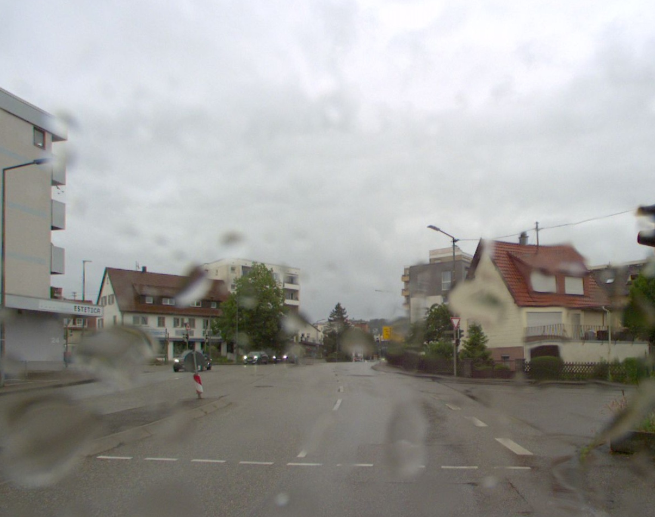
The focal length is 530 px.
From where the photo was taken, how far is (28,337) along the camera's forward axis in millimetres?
32713

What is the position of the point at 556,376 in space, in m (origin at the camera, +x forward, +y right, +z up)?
(25.27, 11.88, -5.89)

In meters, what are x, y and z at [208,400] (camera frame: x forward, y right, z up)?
(14.79, -3.18, -3.90)

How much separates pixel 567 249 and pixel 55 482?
124 feet

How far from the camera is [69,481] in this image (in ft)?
21.1

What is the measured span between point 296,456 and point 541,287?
28784 mm

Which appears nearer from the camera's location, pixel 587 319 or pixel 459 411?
pixel 459 411

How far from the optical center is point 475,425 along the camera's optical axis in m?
9.97

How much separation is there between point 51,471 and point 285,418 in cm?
547

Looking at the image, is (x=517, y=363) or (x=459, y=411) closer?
(x=459, y=411)

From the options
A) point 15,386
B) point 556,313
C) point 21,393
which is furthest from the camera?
point 556,313

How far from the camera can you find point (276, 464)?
23.1 ft

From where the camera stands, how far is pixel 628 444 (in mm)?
6255

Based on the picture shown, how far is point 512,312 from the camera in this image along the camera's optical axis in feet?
105

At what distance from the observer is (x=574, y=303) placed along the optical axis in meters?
32.4

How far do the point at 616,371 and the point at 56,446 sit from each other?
2321 centimetres

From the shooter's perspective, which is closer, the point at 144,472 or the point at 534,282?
the point at 144,472

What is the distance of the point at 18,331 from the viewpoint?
105ft

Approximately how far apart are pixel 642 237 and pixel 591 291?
32.4m

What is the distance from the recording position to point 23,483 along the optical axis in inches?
248

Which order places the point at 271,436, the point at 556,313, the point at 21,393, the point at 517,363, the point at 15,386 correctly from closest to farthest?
the point at 271,436
the point at 21,393
the point at 15,386
the point at 517,363
the point at 556,313

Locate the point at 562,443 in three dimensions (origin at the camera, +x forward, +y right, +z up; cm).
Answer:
(788, 389, -298)

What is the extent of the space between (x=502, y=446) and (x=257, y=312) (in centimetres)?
6748
